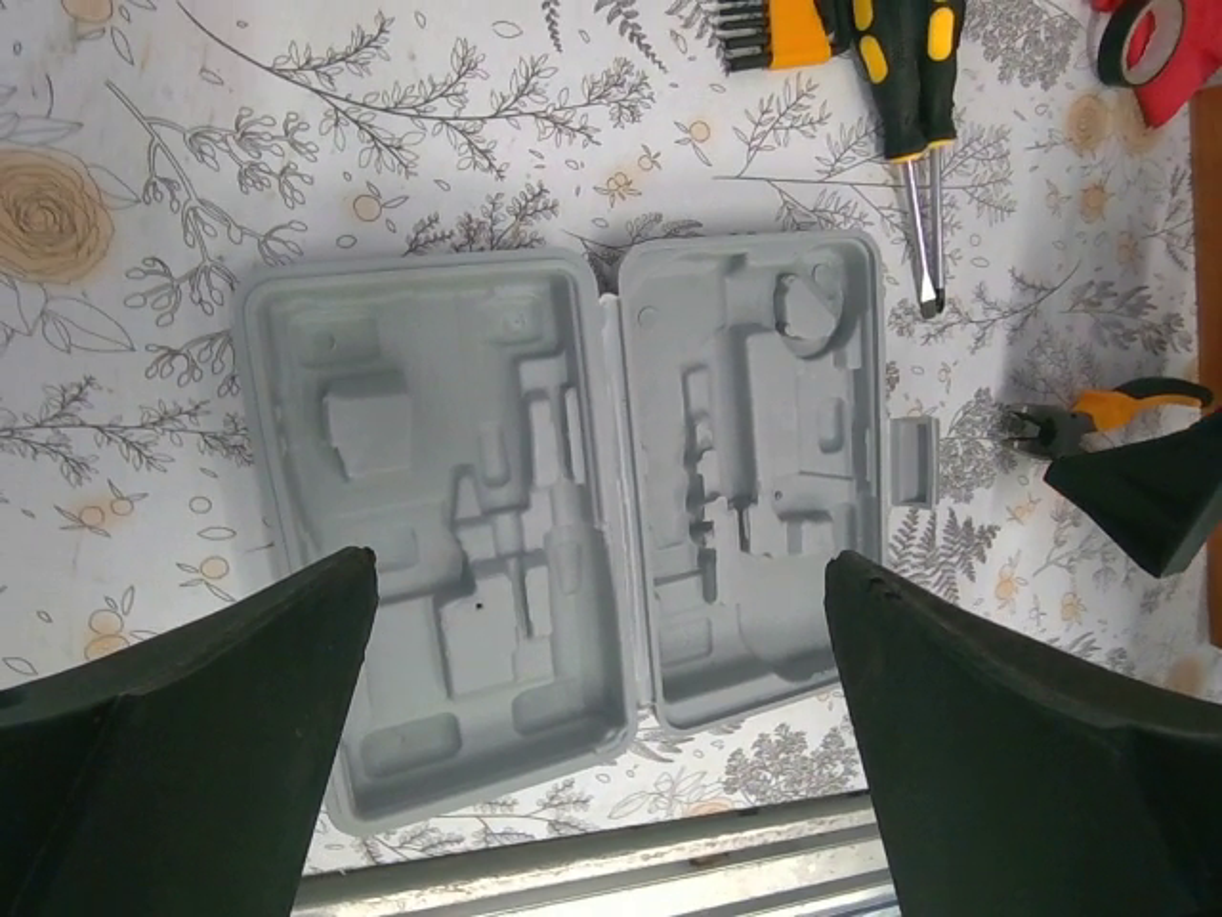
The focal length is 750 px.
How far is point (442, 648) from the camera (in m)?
0.287
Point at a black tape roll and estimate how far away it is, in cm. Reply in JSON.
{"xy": [1114, 77], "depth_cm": 36.7}
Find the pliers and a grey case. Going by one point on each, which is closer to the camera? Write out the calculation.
Pliers: at (1054, 428), depth ≈ 37.6 cm
Grey case: at (604, 495), depth ≈ 29.4 cm
Comparison: 29.4 < 37.6
Answer: grey case
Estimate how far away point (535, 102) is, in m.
0.271
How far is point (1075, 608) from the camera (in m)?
0.431
